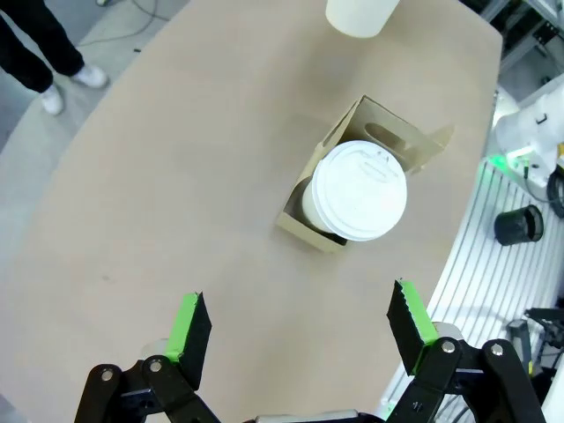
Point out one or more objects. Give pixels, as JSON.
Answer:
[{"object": "carrier", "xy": [330, 141]}]

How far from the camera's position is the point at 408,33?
1.756ft

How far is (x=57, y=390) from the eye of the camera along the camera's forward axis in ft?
1.178

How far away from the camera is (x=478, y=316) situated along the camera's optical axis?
60.7 cm

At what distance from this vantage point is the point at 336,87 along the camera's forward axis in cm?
49.0

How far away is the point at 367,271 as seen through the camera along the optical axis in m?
0.444

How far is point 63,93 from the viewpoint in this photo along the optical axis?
133.9 cm

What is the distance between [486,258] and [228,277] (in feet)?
1.933

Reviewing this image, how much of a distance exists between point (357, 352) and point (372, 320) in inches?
2.05

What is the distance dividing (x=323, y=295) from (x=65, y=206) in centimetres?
40.8

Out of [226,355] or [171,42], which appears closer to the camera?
[226,355]

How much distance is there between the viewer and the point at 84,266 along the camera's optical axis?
40.1 centimetres

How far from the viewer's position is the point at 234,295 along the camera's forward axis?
41.9 centimetres

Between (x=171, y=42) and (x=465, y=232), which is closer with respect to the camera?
(x=171, y=42)

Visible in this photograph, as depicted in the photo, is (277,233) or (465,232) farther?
(465,232)

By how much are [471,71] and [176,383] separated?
0.723m

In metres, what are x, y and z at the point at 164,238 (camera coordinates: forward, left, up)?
(0.422, 0.162, -0.031)

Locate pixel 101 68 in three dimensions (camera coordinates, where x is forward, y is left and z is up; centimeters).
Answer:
(135.0, 93.3, 76.6)
